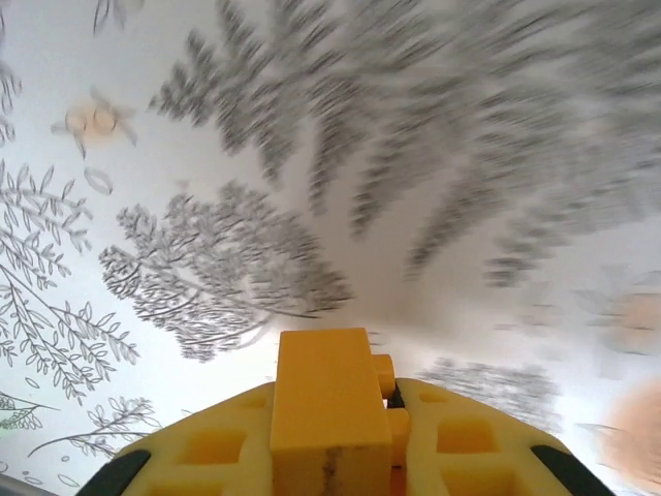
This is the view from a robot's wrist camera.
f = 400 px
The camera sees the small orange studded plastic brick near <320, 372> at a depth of 74 mm.
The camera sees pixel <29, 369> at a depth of 142 mm.
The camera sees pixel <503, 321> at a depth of 108 mm.
